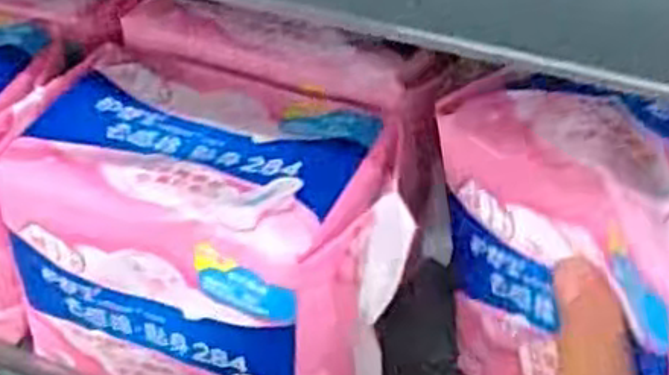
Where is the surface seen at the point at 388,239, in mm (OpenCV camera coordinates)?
(17, 17, 320)

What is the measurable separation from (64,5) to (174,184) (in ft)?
0.42

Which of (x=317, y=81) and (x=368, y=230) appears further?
(x=317, y=81)

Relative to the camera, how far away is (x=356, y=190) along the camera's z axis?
31.9cm

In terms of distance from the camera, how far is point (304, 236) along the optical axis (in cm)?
30.0

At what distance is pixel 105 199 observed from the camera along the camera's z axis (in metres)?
0.31

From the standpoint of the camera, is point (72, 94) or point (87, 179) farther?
point (72, 94)

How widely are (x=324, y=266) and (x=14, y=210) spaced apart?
11.0cm

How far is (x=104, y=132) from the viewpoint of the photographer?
13.49 inches

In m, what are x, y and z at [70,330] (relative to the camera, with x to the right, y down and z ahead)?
(-0.097, 0.053, 0.356)

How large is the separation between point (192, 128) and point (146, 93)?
2.5 centimetres

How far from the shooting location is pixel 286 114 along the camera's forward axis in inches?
13.92

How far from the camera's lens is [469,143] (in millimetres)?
326

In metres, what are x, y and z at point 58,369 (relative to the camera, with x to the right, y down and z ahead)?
(-0.107, 0.071, 0.375)

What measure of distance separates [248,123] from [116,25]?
8.1 cm

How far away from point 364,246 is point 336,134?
0.04 m

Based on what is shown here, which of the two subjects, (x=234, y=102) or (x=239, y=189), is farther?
(x=234, y=102)

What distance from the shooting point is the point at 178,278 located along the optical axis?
12.58 inches

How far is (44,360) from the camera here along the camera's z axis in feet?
1.23

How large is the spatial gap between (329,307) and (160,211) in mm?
61

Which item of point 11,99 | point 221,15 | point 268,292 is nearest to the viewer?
point 268,292

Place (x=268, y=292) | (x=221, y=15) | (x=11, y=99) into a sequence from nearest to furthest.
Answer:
(x=268, y=292)
(x=11, y=99)
(x=221, y=15)

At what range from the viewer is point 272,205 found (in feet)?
1.01
